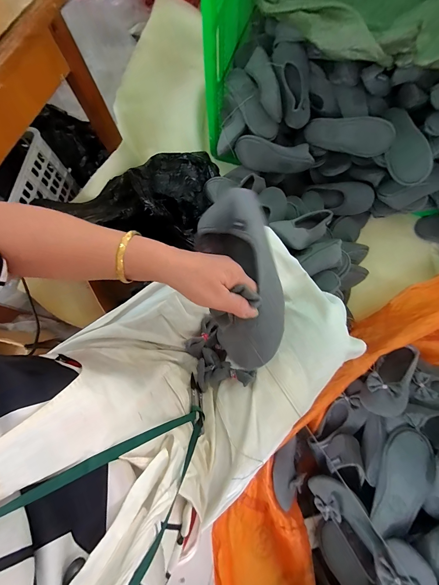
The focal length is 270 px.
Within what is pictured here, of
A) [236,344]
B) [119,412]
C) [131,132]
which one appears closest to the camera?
[119,412]

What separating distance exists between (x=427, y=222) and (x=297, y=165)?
0.53m

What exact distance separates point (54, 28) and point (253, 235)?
0.56 metres

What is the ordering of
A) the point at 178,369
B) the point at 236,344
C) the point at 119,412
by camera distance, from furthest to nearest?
the point at 178,369 > the point at 236,344 > the point at 119,412

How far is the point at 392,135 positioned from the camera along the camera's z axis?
749 mm

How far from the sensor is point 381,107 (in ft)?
2.76

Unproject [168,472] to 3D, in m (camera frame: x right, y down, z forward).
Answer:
(-0.049, 0.174, 0.259)

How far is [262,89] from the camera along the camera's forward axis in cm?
74.2

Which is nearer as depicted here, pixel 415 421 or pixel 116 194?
pixel 415 421

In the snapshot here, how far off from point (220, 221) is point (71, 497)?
0.31 meters

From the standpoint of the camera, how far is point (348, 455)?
0.65 meters

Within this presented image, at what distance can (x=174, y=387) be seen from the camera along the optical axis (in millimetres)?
382

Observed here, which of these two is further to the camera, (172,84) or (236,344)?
(172,84)

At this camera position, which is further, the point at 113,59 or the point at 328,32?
the point at 113,59

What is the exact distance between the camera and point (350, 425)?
0.71 metres

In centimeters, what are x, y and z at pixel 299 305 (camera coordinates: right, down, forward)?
(13.9, 2.3, 46.7)

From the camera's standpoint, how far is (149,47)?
1041 millimetres

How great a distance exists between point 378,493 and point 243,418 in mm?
489

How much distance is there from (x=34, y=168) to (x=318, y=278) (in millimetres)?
834

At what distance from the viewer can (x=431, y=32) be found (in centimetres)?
67.2

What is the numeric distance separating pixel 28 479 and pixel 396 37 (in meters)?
1.06

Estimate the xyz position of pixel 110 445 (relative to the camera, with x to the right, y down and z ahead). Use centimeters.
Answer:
(-9.2, 13.0, 22.8)

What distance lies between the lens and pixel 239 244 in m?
0.38
